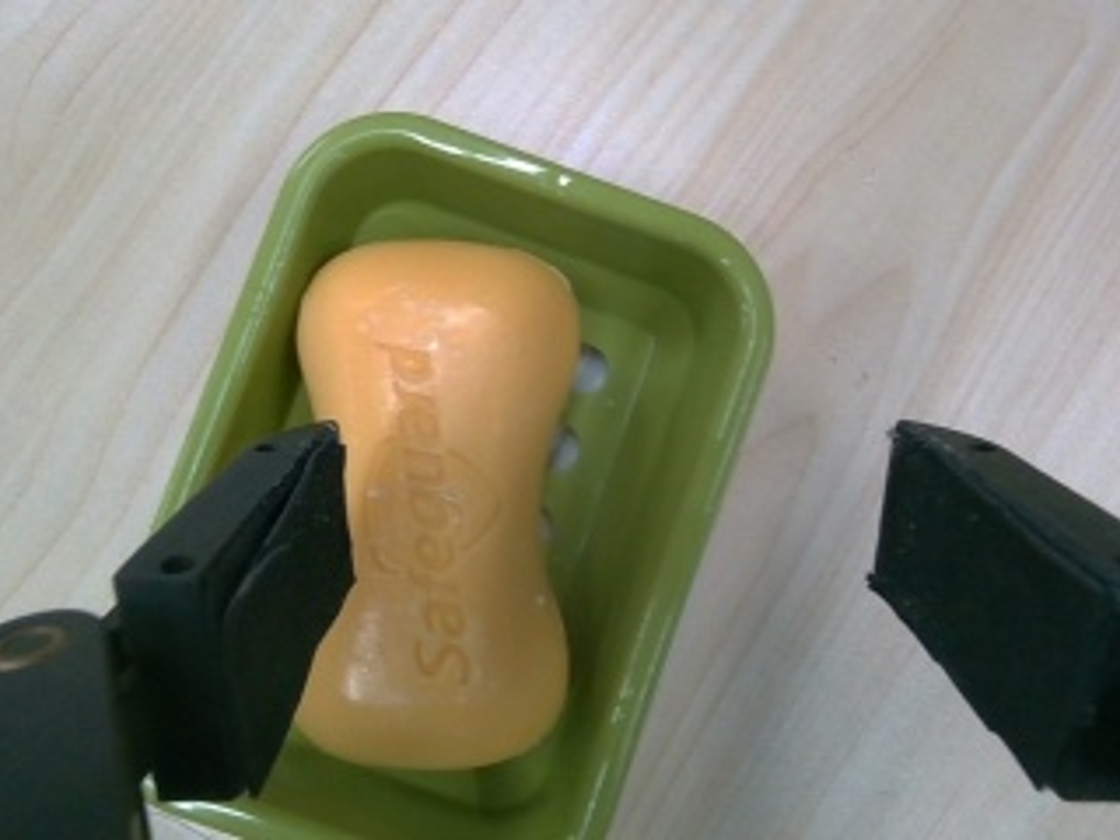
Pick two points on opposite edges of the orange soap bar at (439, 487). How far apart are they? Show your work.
Physical span ≈ 8.9 cm
Edge pixels: (439, 243), (439, 768)
Span in pixels = 768 − 243 = 525 px
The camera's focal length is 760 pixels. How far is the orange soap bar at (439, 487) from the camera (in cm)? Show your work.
Depth = focal length × physical span ÷ span in pixels = 760 × 8.9 ÷ 525 = 12.9 cm
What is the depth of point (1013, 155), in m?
0.174
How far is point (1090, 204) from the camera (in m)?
0.174
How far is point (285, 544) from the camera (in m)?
0.077
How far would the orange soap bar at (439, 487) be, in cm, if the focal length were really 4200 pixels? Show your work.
Depth = focal length × physical span ÷ span in pixels = 4200 × 8.9 ÷ 525 = 71.2 cm
